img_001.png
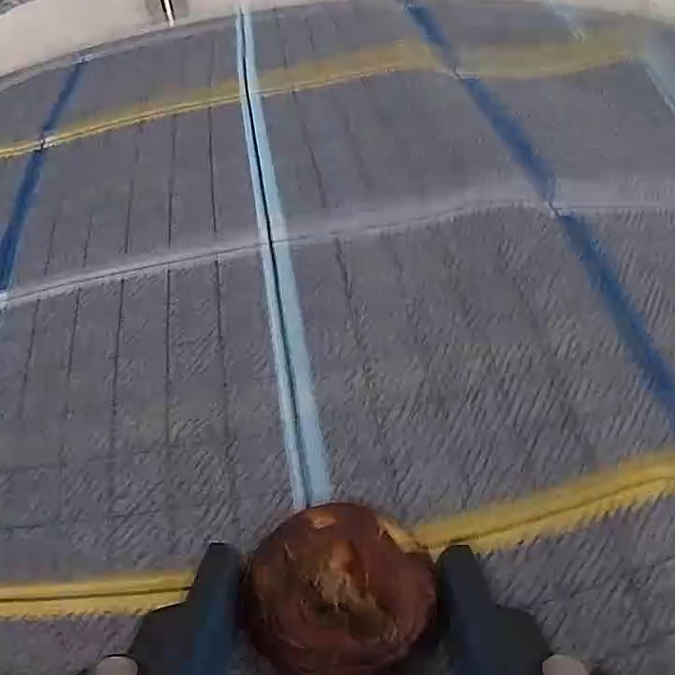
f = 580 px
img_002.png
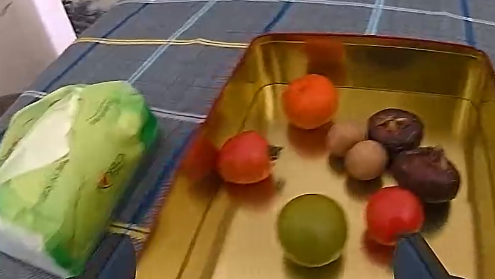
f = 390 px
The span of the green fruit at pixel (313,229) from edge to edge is 3.5 centimeters.
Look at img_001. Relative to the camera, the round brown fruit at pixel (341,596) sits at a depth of 10.5 centimeters.
